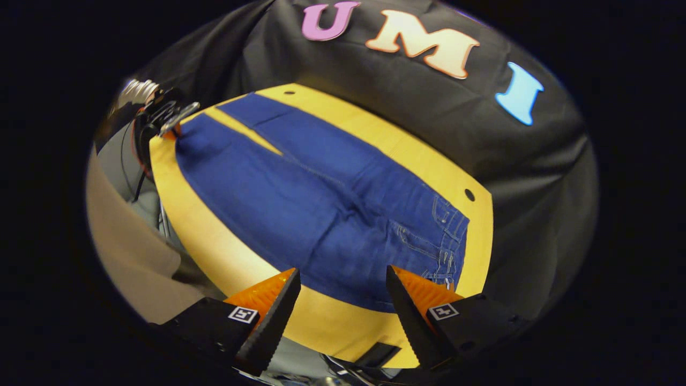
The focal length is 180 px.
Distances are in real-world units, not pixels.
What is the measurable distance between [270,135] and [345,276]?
0.39 metres

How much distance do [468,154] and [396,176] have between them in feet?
1.14

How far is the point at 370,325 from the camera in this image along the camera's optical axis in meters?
0.19

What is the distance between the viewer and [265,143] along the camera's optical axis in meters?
0.36

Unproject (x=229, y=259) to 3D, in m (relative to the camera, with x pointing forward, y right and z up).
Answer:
(0.204, -0.175, -0.109)

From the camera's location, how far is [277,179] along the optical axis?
0.31 meters

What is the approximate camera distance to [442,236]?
0.32 metres

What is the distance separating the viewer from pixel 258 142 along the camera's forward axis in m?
0.36

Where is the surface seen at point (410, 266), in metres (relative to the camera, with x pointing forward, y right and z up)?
(0.264, 0.118, -0.140)

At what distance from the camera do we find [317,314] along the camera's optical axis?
191 mm

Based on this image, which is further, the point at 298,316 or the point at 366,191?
the point at 366,191

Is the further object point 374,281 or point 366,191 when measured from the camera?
point 366,191

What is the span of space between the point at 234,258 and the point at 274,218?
0.10 metres

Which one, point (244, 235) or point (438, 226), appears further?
point (438, 226)

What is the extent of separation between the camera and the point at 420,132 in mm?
522

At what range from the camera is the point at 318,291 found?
21.5cm

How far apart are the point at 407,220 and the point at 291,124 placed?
41.0cm

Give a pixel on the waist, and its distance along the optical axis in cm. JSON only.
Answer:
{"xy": [447, 241], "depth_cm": 31.5}
